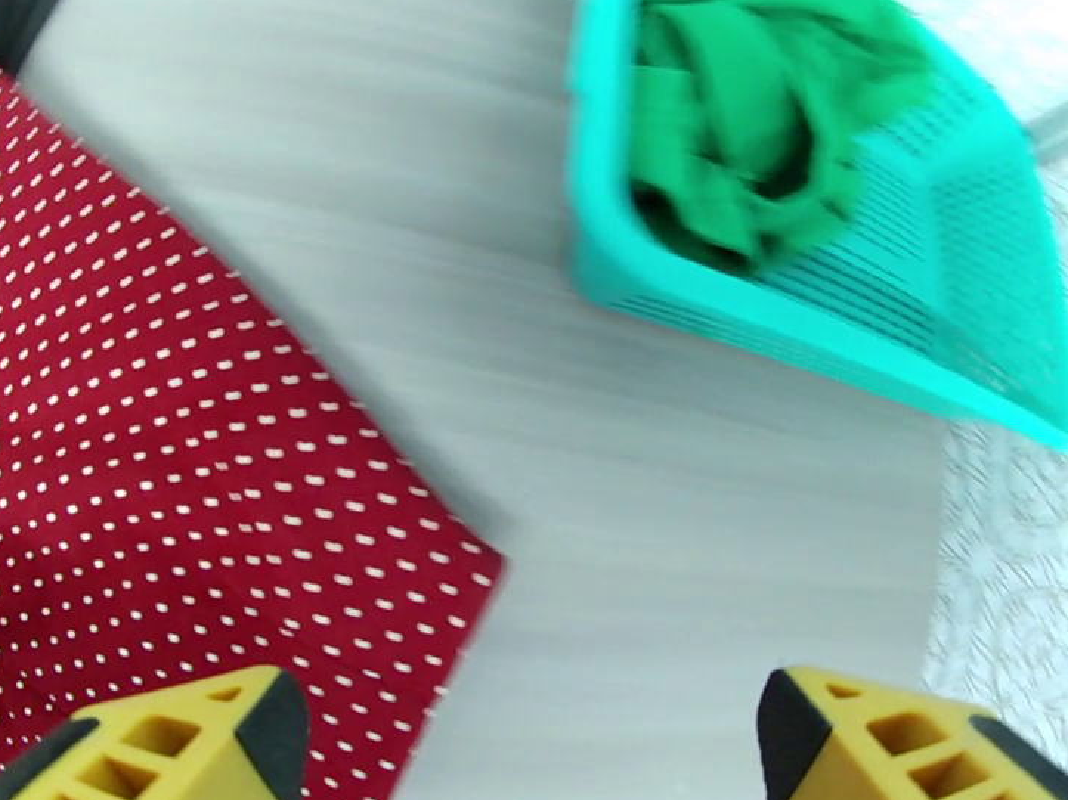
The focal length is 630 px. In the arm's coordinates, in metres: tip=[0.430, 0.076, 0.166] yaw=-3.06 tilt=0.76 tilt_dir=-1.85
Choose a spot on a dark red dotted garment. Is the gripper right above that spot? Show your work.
Dark red dotted garment: pixel (149, 447)
Where the gripper would land: (433, 616)
Error right in the image ≈ -0.113 m
Error up in the image ≈ 0.057 m
Image right, in the arm's axes = (cos(yaw), sin(yaw)) = (cos(-3.06), sin(-3.06)) = (-0.997, -0.082)
Image up, in the arm's axes = (-sin(yaw), cos(yaw)) = (0.082, -0.997)
Move = error right × image right + error up × image up = -0.113 × (-0.997, -0.082) + 0.057 × (0.082, -0.997) = (0.117, -0.048) m
New position = tip + move = (0.430, 0.076) + (0.117, -0.048) = (0.547, 0.028) m
Length of the move = √(0.117² + (-0.048)²) = 0.126 m
Lined up (within 0.02 m)? 0.126 ≥ 0.02, so no
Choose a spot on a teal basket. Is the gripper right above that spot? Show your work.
Teal basket: pixel (845, 340)
Where the gripper would land: (433, 616)
Error right in the image ≈ 0.124 m
Error up in the image ≈ 0.090 m
Image right, in the arm's axes = (cos(yaw), sin(yaw)) = (cos(-3.06), sin(-3.06)) = (-0.997, -0.082)
Image up, in the arm's axes = (-sin(yaw), cos(yaw)) = (0.082, -0.997)
Move = error right × image right + error up × image up = 0.124 × (-0.997, -0.082) + 0.090 × (0.082, -0.997) = (-0.116, -0.100) m
New position = tip + move = (0.430, 0.076) + (-0.116, -0.100) = (0.314, -0.024) m
Length of the move = √((-0.116)² + (-0.100)²) = 0.153 m
Lined up (within 0.02 m)? 0.153 ≥ 0.02, so no
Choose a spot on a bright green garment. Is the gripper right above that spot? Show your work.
Bright green garment: pixel (757, 93)
Where the gripper would land: (433, 616)
Error right in the image ≈ 0.133 m
Error up in the image ≈ 0.225 m
Image right, in the arm's axes = (cos(yaw), sin(yaw)) = (cos(-3.06), sin(-3.06)) = (-0.997, -0.082)
Image up, in the arm's axes = (-sin(yaw), cos(yaw)) = (0.082, -0.997)
Move = error right × image right + error up × image up = 0.133 × (-0.997, -0.082) + 0.225 × (0.082, -0.997) = (-0.114, -0.235) m
New position = tip + move = (0.430, 0.076) + (-0.114, -0.235) = (0.316, -0.159) m
Length of the move = √((-0.114)² + (-0.235)²) = 0.261 m
Lined up (within 0.02 m)? 0.261 ≥ 0.02, so no
